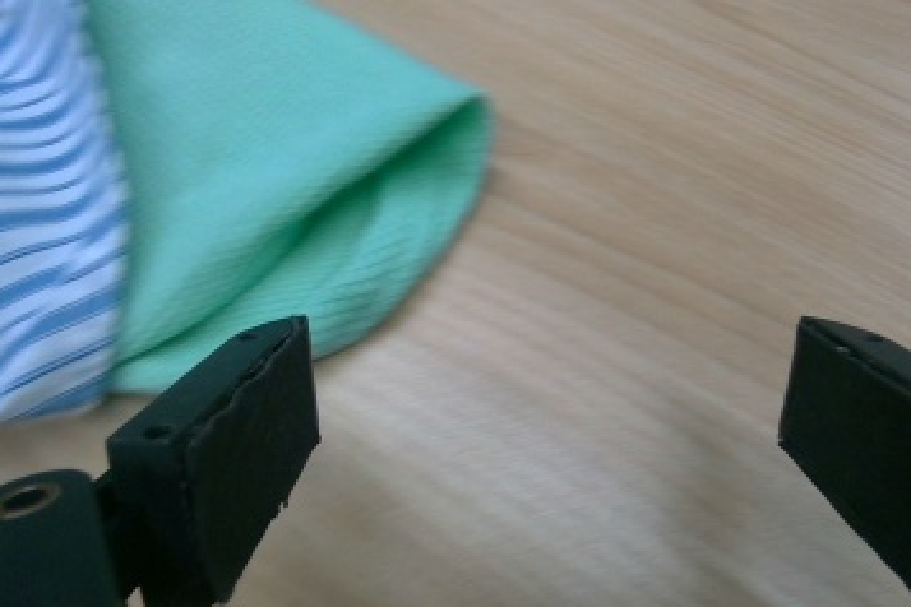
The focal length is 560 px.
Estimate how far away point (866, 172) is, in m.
0.150
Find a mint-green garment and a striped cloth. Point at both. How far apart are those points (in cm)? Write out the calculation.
Mint-green garment: at (304, 144), depth ≈ 14.4 cm
Striped cloth: at (42, 172), depth ≈ 14.6 cm
Gap in the image plane ≈ 7.1 cm
Depth gap = 14.6 - 14.4 = 0.2 cm
Distance = √(gap in the image plane² + depth gap²) = √(7.1² + 0.2²) = 7.1 cm
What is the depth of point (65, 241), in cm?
13.7
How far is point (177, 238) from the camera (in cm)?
13.6
